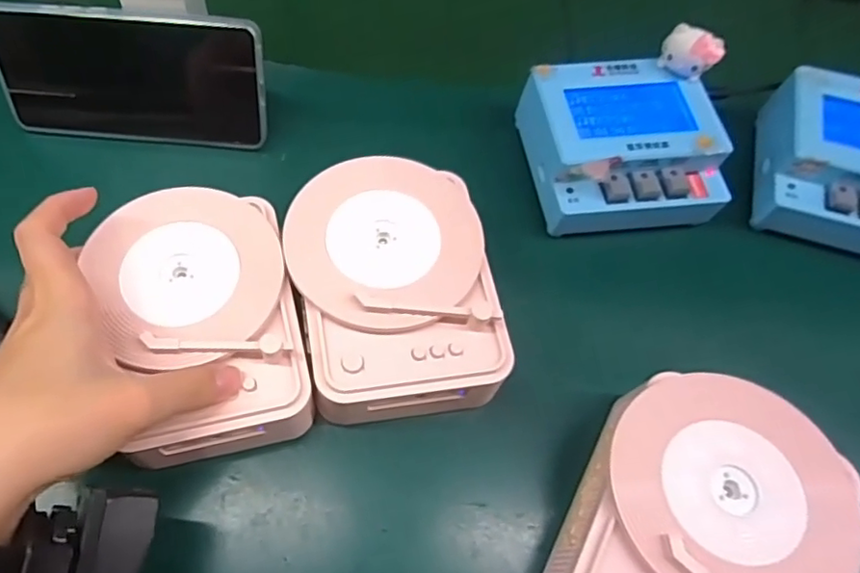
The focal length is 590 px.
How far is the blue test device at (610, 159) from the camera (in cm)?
35.9
